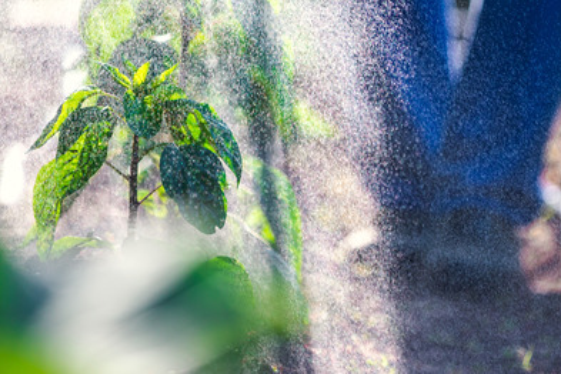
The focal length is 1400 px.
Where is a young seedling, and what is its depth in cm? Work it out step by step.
Location: (146, 132)
Edge pixels: (34, 180), (223, 123)
Apparent size = √((223 - 34)² + (180 - 123)²) = 197 px
Physical size ≈ 19.2 cm
Distance from the camera = focal length × physical size / apparent size = 1400 × 19.2 / 197 = 136.4 cm
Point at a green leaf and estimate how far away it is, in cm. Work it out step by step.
Location: (67, 176)
Edge pixels: (39, 251), (107, 116)
Apparent size = √((107 - 39)² + (251 - 116)²) = 151 px
Physical size ≈ 14.7 cm
Distance from the camera = focal length × physical size / apparent size = 1400 × 14.7 / 151 = 136.3 cm
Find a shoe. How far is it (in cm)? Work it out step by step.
Location: (473, 253)
Edge pixels: (426, 253), (517, 254)
Apparent size = √((517 - 426)² + (254 - 253)²) = 91 px
Physical size ≈ 11.4 cm
Distance from the camera = focal length × physical size / apparent size = 1400 × 11.4 / 91 = 175.4 cm
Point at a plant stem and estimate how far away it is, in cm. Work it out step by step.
Location: (133, 190)
Edge pixels: (129, 240), (136, 136)
Apparent size = √((136 - 129)² + (240 - 136)²) = 104 px
Physical size ≈ 10.6 cm
Distance from the camera = focal length × physical size / apparent size = 1400 × 10.6 / 104 = 142.7 cm
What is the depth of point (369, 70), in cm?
182.0
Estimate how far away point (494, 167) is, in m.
1.846
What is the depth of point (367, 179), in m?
1.805
